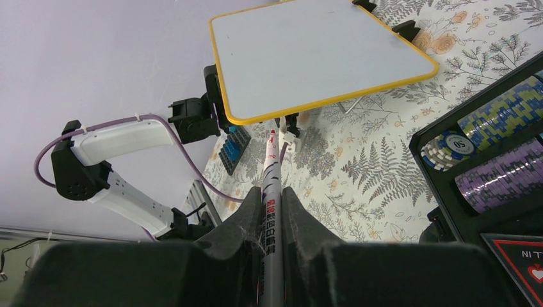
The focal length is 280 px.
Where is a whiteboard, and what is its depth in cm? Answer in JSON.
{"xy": [308, 54], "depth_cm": 41.0}
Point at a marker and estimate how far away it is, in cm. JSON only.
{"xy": [272, 283], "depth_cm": 8.9}
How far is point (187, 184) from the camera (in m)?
1.04
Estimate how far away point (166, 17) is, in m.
0.81
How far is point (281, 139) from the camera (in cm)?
51.9
